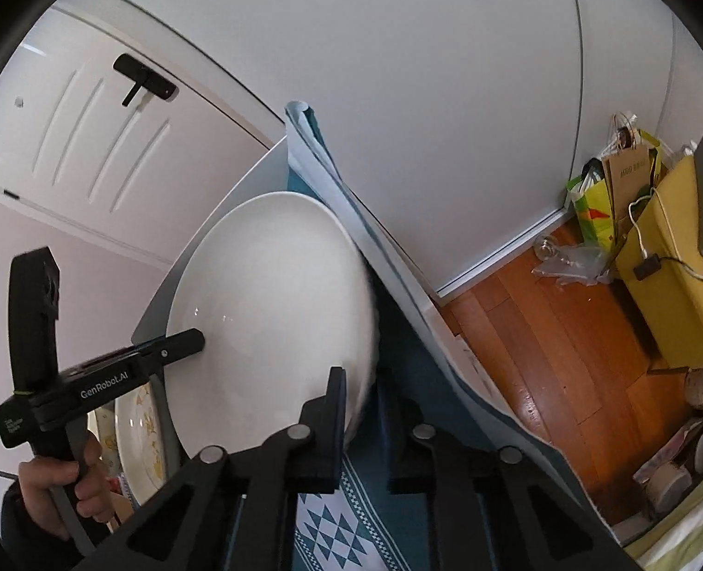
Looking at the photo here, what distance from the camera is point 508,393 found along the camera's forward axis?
2.241 ft

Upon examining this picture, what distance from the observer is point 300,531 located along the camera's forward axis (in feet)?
0.416

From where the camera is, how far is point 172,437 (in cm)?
19.5

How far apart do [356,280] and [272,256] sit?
7.8 centimetres

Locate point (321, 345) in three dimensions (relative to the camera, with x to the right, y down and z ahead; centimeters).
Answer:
(-1.6, 3.2, 14.9)

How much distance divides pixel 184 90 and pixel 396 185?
0.935m

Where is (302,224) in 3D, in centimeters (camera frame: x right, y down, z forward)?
(-2.8, -3.5, 15.9)

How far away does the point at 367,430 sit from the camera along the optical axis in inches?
4.97

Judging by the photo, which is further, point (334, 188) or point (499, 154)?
point (499, 154)

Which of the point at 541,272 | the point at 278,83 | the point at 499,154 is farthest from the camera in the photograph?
the point at 541,272

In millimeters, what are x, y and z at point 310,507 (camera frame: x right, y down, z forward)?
(-25, 131, 130)

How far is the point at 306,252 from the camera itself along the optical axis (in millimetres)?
160

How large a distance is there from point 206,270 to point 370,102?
0.880 feet

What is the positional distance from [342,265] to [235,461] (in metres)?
0.099

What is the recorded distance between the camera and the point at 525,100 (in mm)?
331

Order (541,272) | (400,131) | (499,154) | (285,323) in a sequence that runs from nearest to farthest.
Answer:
1. (285,323)
2. (400,131)
3. (499,154)
4. (541,272)

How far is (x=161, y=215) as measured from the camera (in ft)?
3.570

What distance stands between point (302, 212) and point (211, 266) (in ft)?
0.310

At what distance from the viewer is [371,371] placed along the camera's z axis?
0.116 meters

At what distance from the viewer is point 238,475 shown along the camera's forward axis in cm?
6.1

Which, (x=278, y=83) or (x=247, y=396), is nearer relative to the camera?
(x=247, y=396)

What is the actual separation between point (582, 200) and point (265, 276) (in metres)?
0.742
